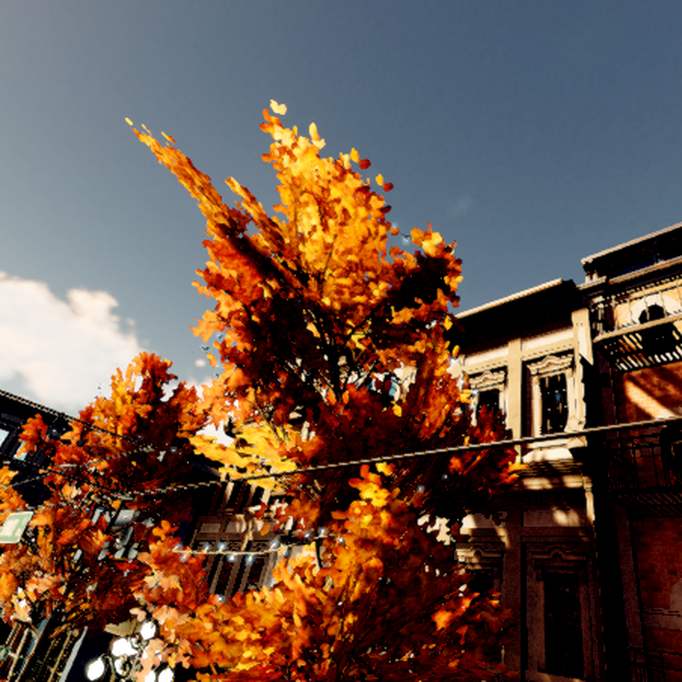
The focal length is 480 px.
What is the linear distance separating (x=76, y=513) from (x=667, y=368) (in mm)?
16298

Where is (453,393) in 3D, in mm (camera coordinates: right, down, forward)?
(1760, 781, 7408)

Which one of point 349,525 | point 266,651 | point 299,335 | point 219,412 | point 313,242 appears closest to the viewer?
point 349,525

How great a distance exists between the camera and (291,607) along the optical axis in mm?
5380

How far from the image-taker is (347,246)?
6.55 metres

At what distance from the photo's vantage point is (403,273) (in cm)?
639

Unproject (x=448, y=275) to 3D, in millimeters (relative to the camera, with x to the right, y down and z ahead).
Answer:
(1539, -942, 6648)

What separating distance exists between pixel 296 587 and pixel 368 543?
0.87m

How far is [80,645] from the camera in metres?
19.7

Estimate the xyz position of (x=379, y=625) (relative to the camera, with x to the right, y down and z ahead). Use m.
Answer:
(0.46, 3.13, 5.60)

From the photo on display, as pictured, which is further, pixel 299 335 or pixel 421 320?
pixel 299 335

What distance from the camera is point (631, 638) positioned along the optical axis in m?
7.00

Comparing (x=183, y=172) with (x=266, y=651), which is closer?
(x=266, y=651)

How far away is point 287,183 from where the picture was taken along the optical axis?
6455 millimetres

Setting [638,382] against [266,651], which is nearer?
[266,651]

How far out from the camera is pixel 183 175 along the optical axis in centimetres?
731

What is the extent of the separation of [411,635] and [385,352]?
3.58m

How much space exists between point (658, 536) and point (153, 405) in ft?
48.8

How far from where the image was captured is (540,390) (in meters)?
10.1

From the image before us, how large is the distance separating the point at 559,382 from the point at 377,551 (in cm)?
633

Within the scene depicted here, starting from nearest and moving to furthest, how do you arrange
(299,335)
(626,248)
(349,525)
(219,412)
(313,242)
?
(349,525) < (313,242) < (299,335) < (626,248) < (219,412)

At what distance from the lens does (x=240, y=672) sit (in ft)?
15.1

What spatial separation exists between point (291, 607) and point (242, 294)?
12.8 feet
